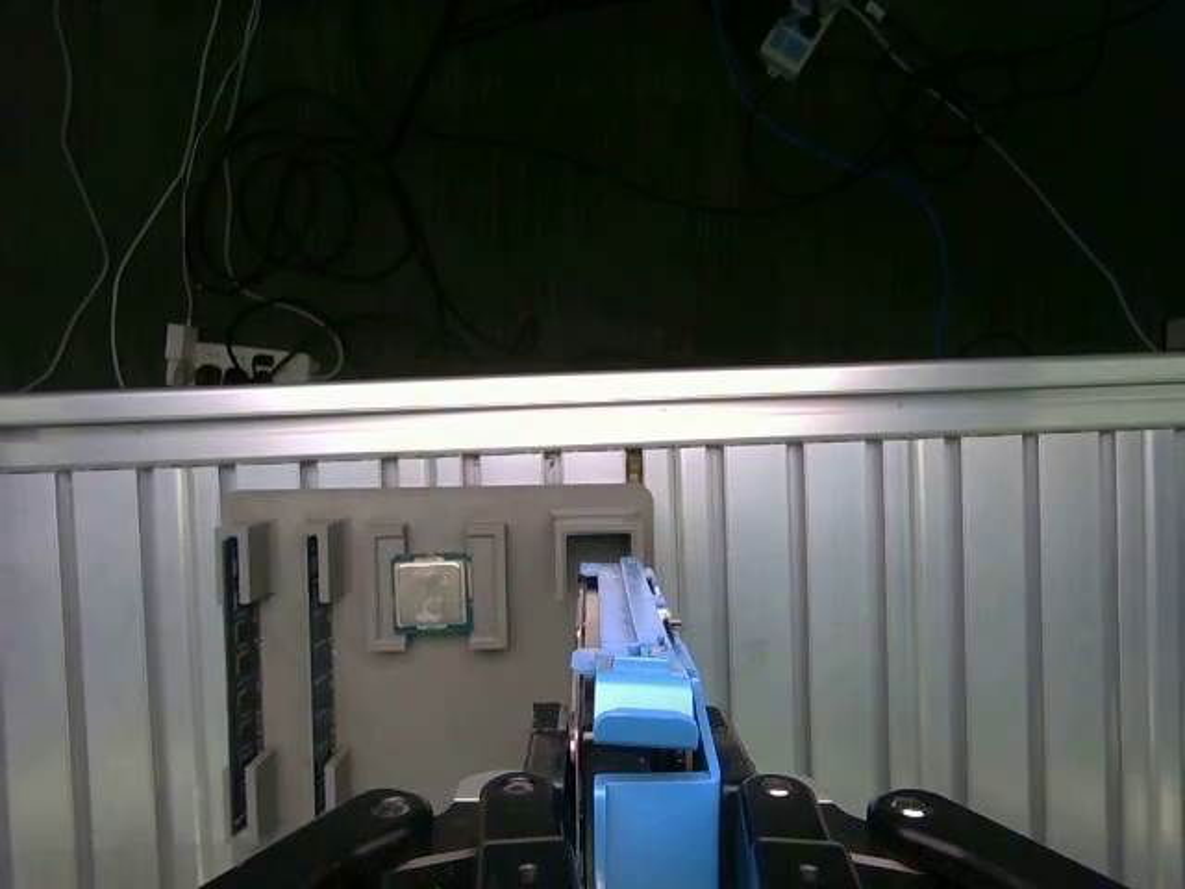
> In the OpenGL convention, where the camera looks down the negative z axis, which object has a z value nearer to zero, the processor chip at pixel column 430, row 584 or the power strip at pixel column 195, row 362? Return JSON.
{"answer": "the processor chip"}
> Leave the leftmost of the two items and take the other. Which one gets taken, the power strip or the processor chip at pixel column 430, row 584? Return JSON.
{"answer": "the processor chip"}
> Imagine a barrier running down the left edge of the frame. Which would be nearer to it sideways, the power strip or the processor chip at pixel column 430, row 584? Return JSON.
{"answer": "the power strip"}
> Which direction should the processor chip at pixel column 430, row 584 be pushed, toward the camera or away from the camera, so it ends up the same distance from the lens as the power strip? Return JSON.
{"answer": "away from the camera"}
